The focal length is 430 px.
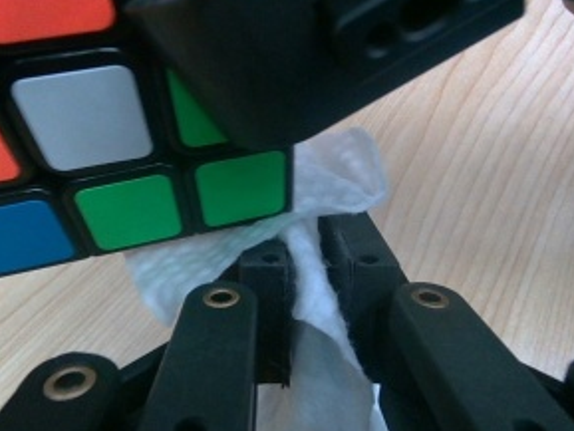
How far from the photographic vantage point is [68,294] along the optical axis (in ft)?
0.57

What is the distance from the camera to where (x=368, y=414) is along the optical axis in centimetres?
8.8

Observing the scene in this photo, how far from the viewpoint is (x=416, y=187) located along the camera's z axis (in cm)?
20.6

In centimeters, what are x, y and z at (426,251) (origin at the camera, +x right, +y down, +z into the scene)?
(5.8, 1.5, 18.6)

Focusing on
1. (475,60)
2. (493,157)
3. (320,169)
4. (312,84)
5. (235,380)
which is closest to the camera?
(312,84)

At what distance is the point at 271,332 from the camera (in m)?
0.10

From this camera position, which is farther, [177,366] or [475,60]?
[475,60]

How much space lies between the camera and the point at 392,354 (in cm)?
8.7

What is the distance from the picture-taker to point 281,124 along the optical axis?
0.147 feet

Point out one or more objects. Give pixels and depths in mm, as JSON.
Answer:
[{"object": "crumpled white wipe", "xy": [336, 177], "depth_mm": 116}, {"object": "cube", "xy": [68, 128], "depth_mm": 46}]

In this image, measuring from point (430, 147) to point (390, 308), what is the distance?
154 millimetres

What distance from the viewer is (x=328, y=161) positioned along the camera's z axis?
4.59 inches

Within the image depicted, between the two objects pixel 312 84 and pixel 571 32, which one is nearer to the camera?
pixel 312 84

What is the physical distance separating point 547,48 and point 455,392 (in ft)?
0.90

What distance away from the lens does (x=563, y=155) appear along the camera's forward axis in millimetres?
218

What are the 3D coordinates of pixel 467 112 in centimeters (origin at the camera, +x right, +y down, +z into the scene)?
(9.6, -5.5, 23.6)

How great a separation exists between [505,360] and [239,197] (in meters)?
0.05

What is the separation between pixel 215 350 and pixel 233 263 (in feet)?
0.11
